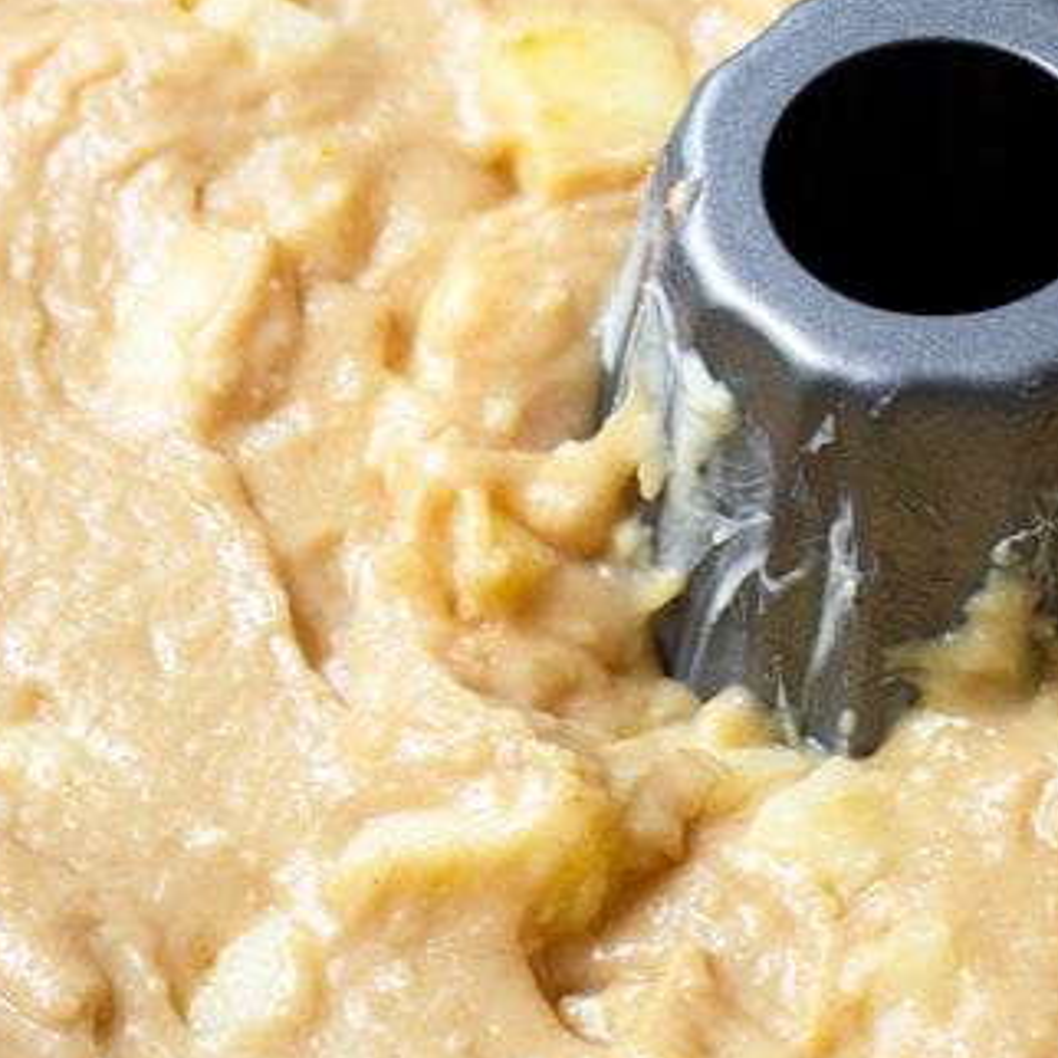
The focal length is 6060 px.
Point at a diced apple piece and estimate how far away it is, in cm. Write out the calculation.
Location: (487, 855)
Endpoints: (323, 872), (616, 846)
Apparent span = √((616 - 323)² + (872 - 846)²) = 294 px
Physical span ≈ 2.1 cm
Depth = focal length × physical span / apparent span = 6060 × 2.1 / 294 = 43.3 cm
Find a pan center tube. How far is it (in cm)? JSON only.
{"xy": [928, 340], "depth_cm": 43.0}
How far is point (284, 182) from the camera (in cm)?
46.6
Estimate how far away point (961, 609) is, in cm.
44.2
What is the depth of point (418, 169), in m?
0.47
